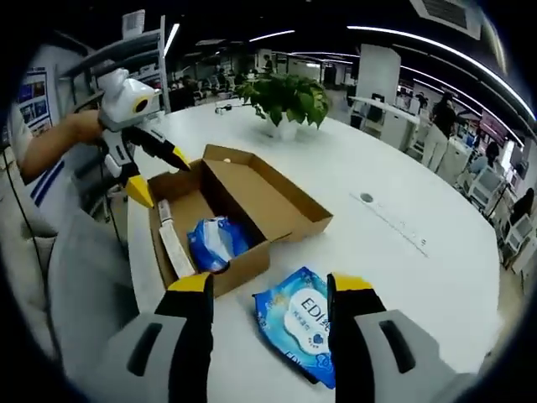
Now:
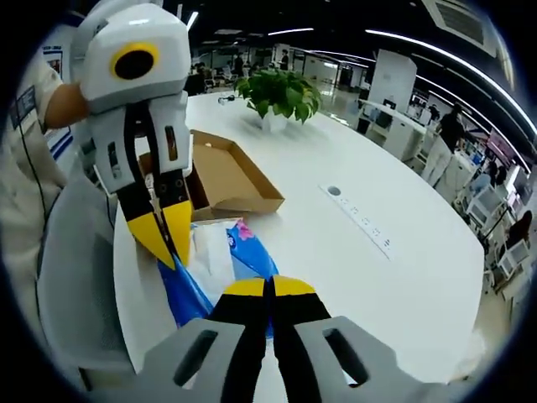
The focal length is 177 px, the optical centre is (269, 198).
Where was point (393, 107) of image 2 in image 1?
[383, 100]
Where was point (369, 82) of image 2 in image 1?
[355, 78]
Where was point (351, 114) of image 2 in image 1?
[342, 112]
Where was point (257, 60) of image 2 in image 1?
[240, 67]
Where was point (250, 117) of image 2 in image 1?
[259, 127]
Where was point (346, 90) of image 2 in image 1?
[331, 88]
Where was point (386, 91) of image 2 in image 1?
[373, 85]
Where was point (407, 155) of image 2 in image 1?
[403, 147]
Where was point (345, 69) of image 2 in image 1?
[328, 67]
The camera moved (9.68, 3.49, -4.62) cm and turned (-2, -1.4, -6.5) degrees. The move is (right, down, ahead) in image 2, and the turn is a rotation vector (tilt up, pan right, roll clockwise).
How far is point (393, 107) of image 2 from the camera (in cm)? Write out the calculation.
Match in image 1: (383, 100)
Lens distortion: too large to triangulate
Estimated depth ≈ 337.9 cm
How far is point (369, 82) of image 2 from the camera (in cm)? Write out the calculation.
Match in image 1: (355, 78)
Lens distortion: too large to triangulate
Estimated depth ≈ 400.6 cm
